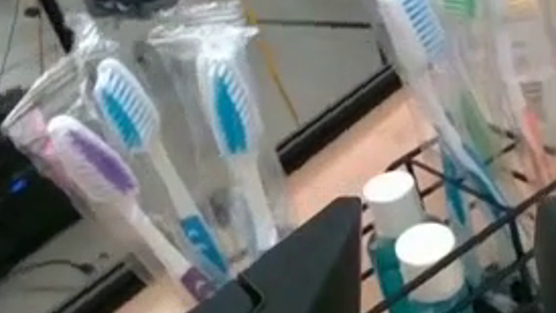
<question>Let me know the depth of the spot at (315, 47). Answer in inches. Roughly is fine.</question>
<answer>I'd estimate 130 inches.</answer>
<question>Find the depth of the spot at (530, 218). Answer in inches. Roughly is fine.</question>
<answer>It's 10 inches away.</answer>
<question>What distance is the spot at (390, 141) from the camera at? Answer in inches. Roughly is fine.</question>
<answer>It's about 21 inches away.</answer>
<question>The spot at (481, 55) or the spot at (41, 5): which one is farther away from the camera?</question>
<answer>I'd go with the spot at (41, 5).</answer>
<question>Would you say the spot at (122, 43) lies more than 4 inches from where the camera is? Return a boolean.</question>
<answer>true</answer>
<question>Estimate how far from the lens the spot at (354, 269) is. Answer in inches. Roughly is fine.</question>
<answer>The depth is 4 inches.</answer>
